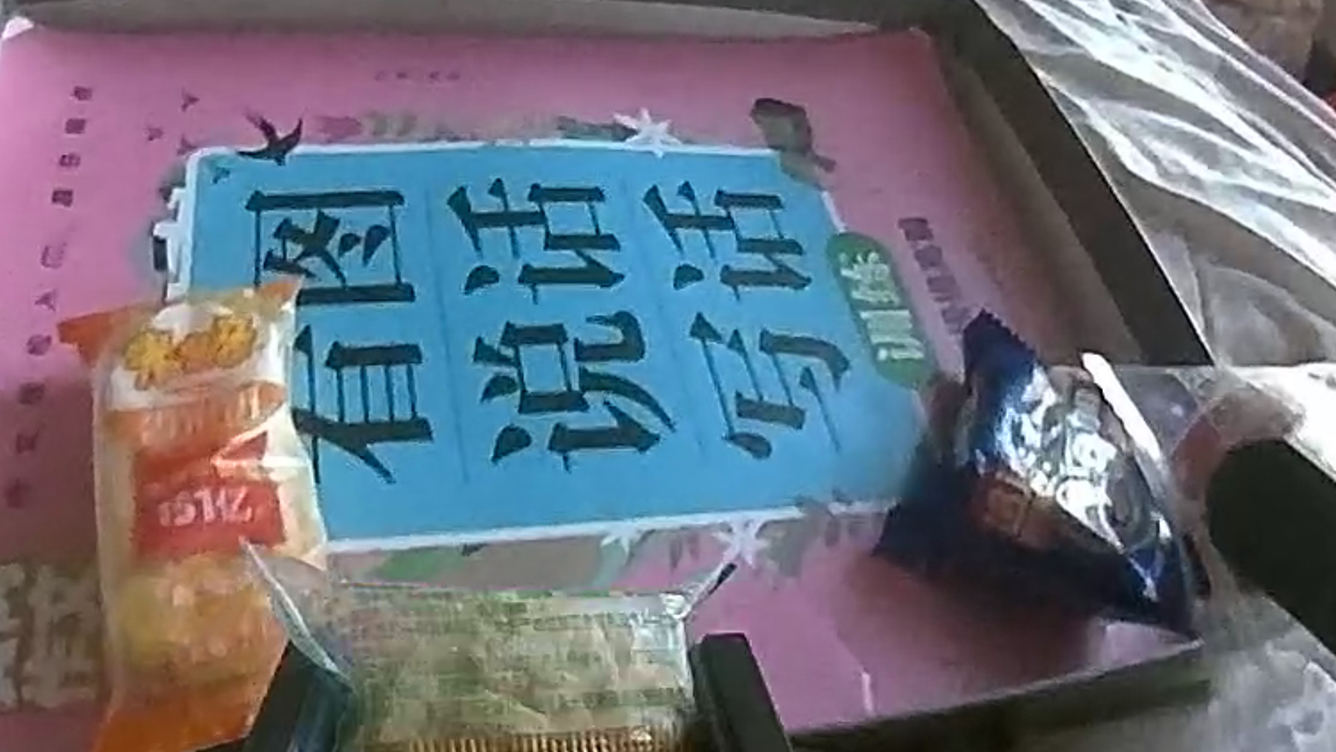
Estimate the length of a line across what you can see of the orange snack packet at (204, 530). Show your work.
Physical size ≈ 3.8 cm
Edge pixels: (98, 537), (319, 523)
Apparent size = √((319 - 98)² + (537 - 523)²) = 221 px
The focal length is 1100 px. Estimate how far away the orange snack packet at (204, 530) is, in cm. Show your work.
Distance from the camera = focal length × physical size / apparent size = 1100 × 3.8 / 221 = 18.9 cm
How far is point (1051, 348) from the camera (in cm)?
26.7
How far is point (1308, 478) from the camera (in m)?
0.118
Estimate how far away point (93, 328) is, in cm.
20.7
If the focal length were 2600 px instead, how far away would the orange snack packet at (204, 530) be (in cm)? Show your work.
Distance from the camera = focal length × physical size / apparent size = 2600 × 3.8 / 221 = 44.7 cm
